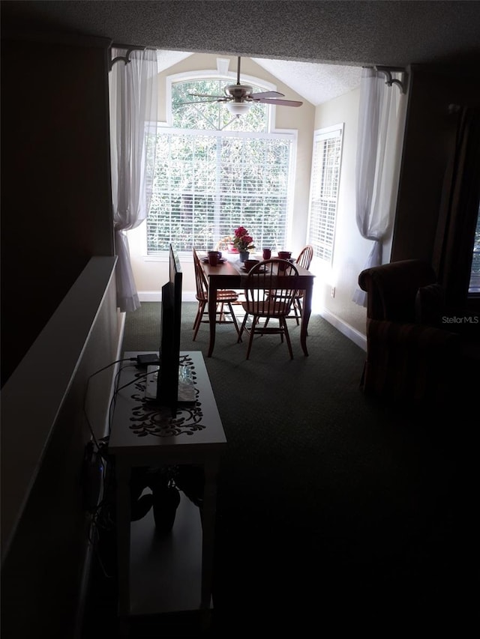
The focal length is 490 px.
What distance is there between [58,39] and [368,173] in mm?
2637

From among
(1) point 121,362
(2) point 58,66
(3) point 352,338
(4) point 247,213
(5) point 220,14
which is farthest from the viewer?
(4) point 247,213

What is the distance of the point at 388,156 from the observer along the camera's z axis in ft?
13.9

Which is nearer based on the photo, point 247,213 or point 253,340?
point 253,340

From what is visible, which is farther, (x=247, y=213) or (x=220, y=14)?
(x=247, y=213)

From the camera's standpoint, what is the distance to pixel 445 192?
4086 mm

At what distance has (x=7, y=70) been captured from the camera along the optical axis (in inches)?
133

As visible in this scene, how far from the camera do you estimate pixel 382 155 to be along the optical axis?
13.9 ft

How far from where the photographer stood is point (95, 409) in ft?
7.27

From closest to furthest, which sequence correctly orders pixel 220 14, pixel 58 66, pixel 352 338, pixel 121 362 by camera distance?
1. pixel 121 362
2. pixel 220 14
3. pixel 58 66
4. pixel 352 338

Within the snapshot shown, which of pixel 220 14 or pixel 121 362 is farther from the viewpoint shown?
pixel 220 14

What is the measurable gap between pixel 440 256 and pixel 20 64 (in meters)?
3.56

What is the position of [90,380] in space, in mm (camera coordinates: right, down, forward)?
(-630, 259, 2053)

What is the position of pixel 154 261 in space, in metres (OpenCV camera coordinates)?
(-1.07, -0.72, 6.07)

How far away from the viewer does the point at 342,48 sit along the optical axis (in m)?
3.53

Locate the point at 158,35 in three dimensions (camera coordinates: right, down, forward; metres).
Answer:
(-0.57, -1.99, 3.41)

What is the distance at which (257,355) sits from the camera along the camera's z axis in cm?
452

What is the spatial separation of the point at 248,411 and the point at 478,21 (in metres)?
2.83

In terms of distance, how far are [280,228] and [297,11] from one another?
11.9 feet

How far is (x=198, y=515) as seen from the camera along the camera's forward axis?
2.14m

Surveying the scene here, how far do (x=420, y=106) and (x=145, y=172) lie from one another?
2333 millimetres

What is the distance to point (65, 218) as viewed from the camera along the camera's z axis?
3.71 metres

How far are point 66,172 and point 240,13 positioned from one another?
1.66 meters
